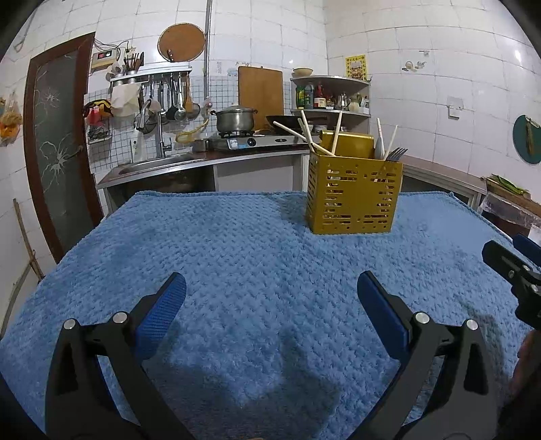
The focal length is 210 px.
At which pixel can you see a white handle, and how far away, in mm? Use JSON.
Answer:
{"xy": [379, 139], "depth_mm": 337}

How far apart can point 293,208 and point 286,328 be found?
0.924 feet

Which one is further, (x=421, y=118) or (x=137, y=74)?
(x=421, y=118)

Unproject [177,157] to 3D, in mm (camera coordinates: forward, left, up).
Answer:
(1152, 567, 353)

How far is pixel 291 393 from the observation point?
11.6 centimetres

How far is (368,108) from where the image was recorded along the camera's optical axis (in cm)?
159.8

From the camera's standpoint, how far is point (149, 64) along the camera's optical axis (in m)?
0.994

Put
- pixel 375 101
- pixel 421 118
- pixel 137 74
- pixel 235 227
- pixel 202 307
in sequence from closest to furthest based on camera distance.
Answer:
pixel 202 307
pixel 235 227
pixel 137 74
pixel 421 118
pixel 375 101

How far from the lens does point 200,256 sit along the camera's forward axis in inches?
11.04

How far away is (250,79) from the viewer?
4.738 feet

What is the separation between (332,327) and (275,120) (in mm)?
1446

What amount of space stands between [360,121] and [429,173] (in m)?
1.090

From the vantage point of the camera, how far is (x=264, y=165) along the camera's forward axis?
48.69 inches

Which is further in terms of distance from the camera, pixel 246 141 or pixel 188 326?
pixel 246 141

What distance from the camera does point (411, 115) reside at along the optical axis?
129.3 cm

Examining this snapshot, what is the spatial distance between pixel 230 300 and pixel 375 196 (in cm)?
26.7

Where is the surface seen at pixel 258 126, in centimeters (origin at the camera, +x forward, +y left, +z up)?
(163.1, 9.6, 74.1)

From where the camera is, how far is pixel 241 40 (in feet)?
4.164
